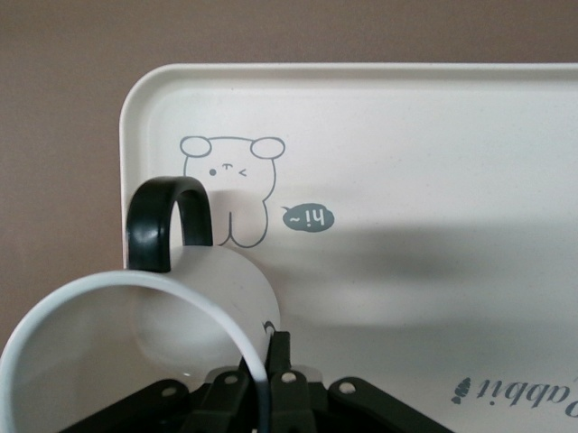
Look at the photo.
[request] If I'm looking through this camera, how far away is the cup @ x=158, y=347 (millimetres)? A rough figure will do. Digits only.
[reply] 186
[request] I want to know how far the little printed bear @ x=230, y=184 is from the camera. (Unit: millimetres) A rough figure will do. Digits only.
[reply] 198
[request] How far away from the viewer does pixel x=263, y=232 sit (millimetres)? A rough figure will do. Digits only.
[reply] 199
